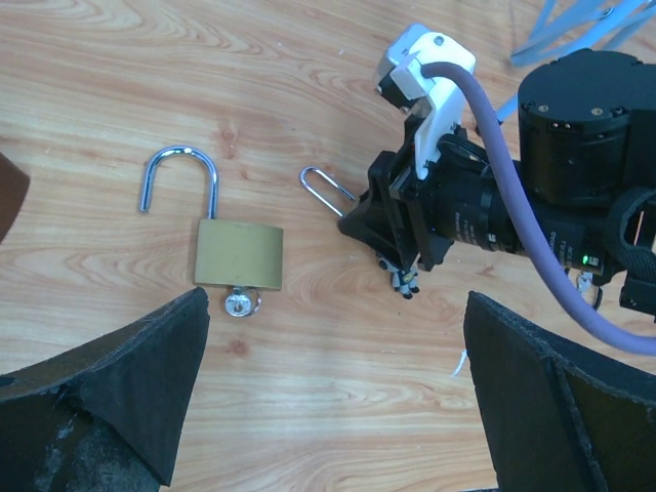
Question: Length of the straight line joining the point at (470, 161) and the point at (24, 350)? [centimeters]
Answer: 31.3 centimetres

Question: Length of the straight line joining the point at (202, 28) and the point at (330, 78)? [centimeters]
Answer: 12.3 centimetres

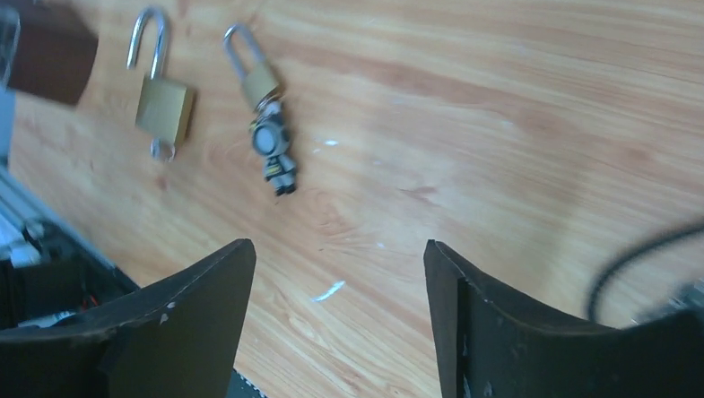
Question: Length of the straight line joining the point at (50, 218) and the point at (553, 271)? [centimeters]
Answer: 57.2 centimetres

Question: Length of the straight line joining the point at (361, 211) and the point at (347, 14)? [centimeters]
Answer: 13.4 centimetres

